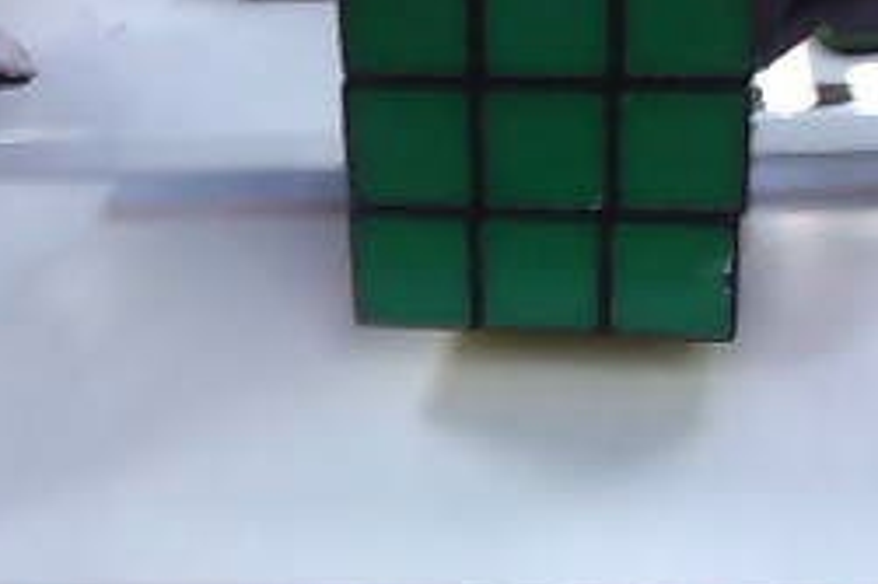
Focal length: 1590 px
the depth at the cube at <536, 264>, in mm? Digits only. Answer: 208
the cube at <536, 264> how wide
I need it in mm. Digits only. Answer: 15
